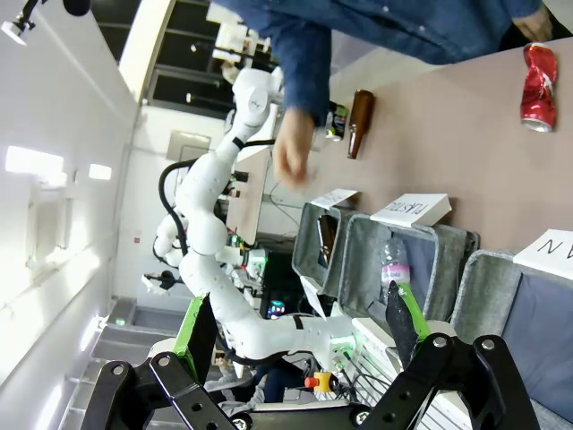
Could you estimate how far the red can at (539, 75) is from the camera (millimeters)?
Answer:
325 mm.
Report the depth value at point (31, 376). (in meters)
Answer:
1.915 m.
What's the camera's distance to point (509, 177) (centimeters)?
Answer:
42.2 cm.
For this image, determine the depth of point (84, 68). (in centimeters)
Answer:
257.4 cm.
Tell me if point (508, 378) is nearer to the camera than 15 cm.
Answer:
Yes.
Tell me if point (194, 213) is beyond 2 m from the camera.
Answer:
No.
